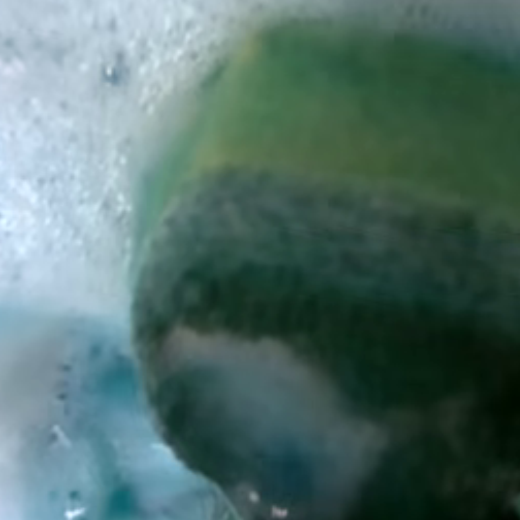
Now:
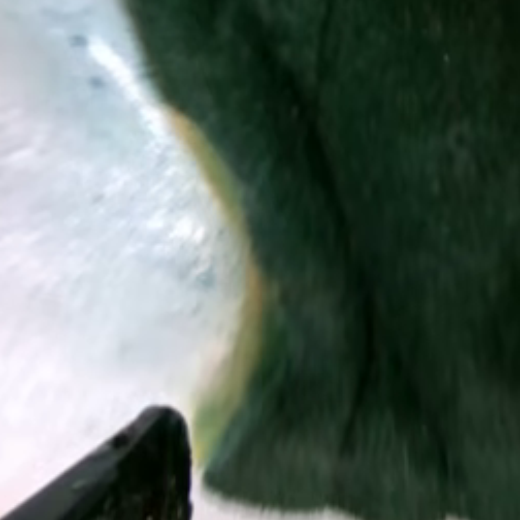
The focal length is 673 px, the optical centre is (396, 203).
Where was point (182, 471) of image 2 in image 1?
on the gripper
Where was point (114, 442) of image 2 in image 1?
on the gripper
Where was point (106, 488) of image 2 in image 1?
on the gripper
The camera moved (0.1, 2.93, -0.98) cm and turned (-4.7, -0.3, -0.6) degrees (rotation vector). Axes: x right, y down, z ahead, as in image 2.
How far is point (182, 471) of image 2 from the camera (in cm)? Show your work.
Same point in image 1: it moves with the camera, so can't triangulate
Depth ≈ 9.4 cm
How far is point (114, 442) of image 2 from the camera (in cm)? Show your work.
Same point in image 1: it moves with the camera, so can't triangulate
Depth ≈ 8.1 cm
